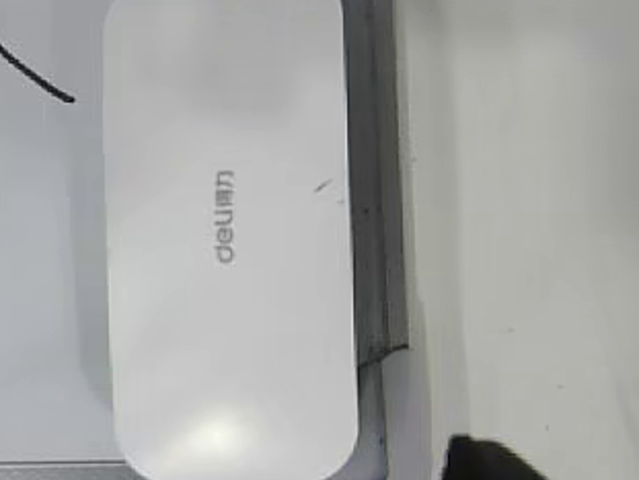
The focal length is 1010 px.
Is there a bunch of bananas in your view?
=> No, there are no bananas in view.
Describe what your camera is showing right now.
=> A white, rounded rectangular object with grey deli lettering lies against a pale surface beside a grey strip, with a dark mark at the left and a black shape at the bottom edge.
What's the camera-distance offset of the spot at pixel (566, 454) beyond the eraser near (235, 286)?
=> 3.7 cm.
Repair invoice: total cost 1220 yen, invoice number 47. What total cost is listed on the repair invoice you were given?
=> The total cost listed is 1220 yen.
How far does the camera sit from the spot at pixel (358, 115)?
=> 27.4 cm.
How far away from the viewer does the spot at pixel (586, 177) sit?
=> 28.2 cm.
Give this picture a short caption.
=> A white deli-branded object with rounded corners beside a grey strip.
